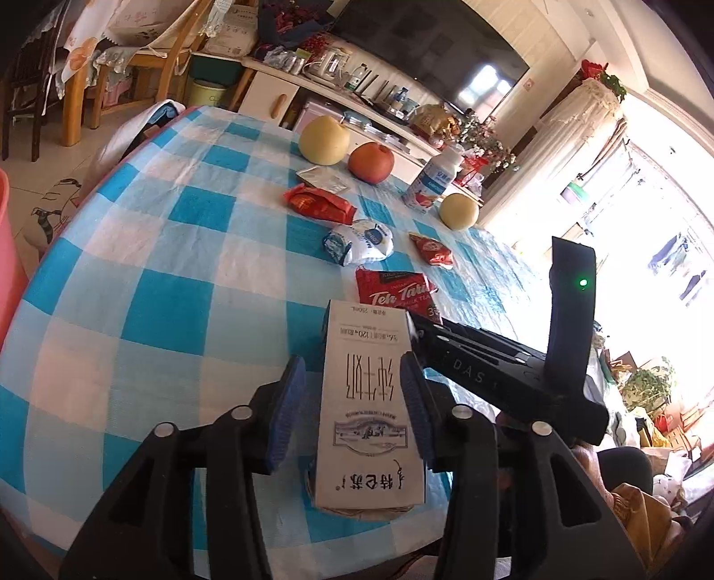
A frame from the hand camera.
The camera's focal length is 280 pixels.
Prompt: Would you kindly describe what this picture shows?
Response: A black gripper is around a white carton on a table with a blue and white checked cloth, with fruit, small packets and a bottle further back in a bright, cluttered room.

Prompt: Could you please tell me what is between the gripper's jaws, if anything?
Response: A white drink carton

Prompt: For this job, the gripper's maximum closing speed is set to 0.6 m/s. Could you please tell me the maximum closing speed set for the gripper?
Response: The gripper's maximum closing speed is set to 0.6 m/s.

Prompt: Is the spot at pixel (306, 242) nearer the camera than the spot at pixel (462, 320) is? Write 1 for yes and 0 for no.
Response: 1

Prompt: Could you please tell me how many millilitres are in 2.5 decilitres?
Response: 250 millilitres

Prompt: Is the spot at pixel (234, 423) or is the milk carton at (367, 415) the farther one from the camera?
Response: milk carton at (367, 415)

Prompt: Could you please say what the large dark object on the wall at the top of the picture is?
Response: A television

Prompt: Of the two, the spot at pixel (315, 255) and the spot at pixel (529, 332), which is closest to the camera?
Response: spot at pixel (315, 255)

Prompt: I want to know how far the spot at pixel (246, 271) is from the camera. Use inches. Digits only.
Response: 7.8

